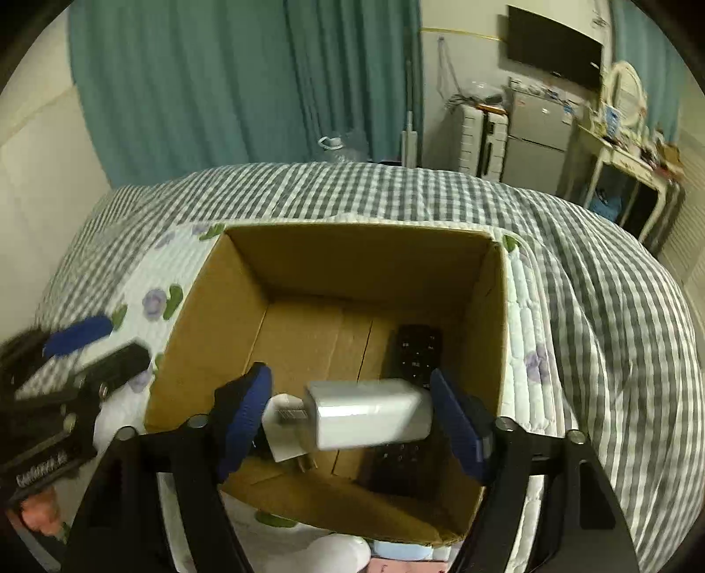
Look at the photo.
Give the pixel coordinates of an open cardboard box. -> (366, 247)
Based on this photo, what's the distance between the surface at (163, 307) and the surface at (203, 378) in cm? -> I get 16.0 centimetres.
